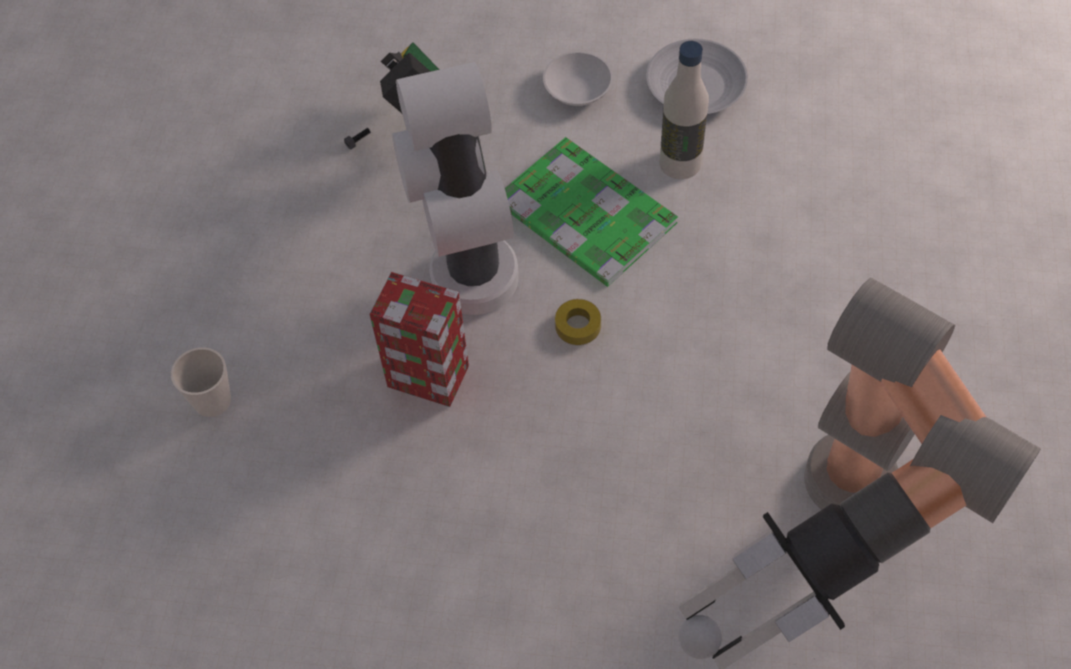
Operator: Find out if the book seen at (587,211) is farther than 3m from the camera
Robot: no
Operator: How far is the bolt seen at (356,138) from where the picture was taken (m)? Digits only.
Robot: 1.98
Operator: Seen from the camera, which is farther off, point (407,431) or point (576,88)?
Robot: point (576,88)
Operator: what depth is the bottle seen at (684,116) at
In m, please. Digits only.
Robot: 1.83
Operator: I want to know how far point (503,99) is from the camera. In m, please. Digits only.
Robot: 2.03
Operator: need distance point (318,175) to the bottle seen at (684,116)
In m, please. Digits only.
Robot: 0.53
